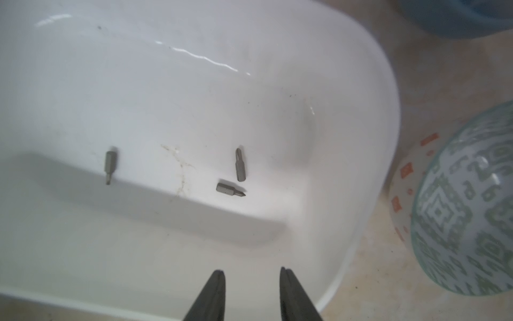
Would the plain blue bowl seen at (447,18) need to move right to be level horizontally with the gripper, the gripper staying put? Return JSON.
=> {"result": false}
Would a straight-line move of 30 centimeters from the gripper's fingertips be too short to reach the patterned bowl seen at (462,218)? Return JSON.
=> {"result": false}
If the robot picked up the patterned bowl seen at (462,218) and set it down at the plain blue bowl seen at (447,18), would the object move farther from the camera or closer to the camera? Return JSON.
=> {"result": "closer"}
When the plain blue bowl seen at (447,18) is moved to the patterned bowl seen at (462,218), is the motion up or down in the image? Return JSON.
=> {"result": "down"}
